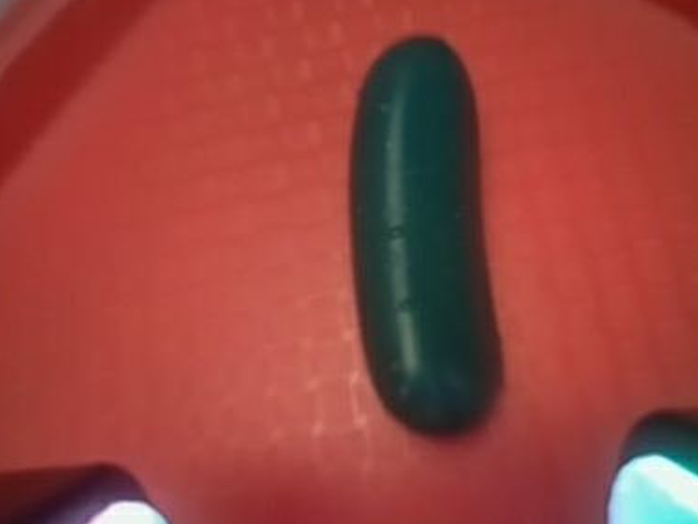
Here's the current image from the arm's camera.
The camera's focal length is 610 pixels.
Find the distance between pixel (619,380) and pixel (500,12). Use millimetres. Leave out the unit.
86
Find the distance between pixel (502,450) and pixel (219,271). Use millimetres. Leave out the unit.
68
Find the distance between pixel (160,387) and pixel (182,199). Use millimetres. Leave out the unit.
41
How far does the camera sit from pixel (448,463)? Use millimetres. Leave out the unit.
113
